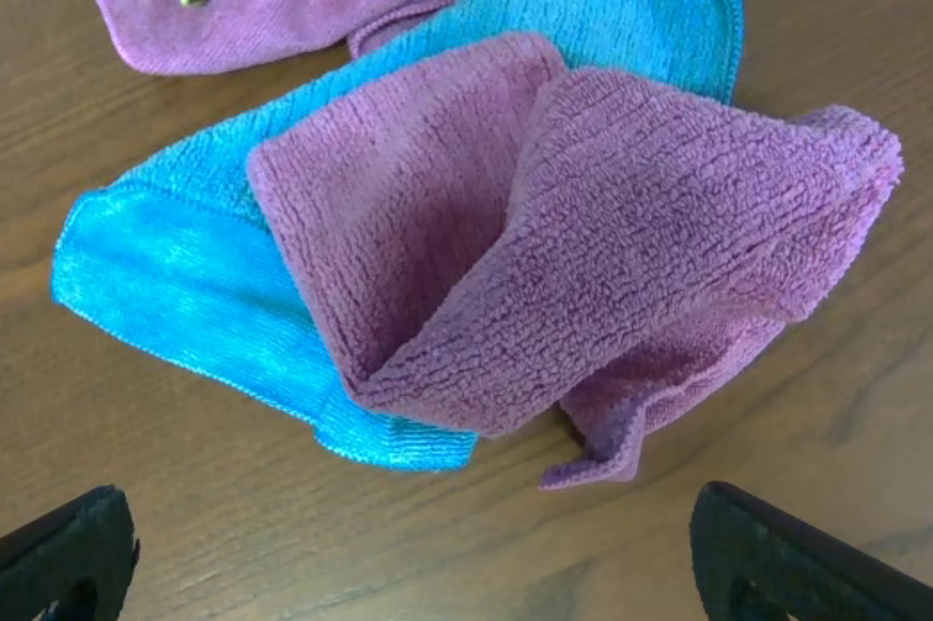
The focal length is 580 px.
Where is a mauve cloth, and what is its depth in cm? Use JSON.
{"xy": [561, 247], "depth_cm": 14.8}
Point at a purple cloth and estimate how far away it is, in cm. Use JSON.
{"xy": [220, 36], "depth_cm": 24.8}
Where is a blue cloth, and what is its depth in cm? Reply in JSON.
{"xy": [168, 275], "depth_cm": 24.0}
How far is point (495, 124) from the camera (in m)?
0.201
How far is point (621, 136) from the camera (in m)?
0.151
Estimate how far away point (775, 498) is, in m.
0.206
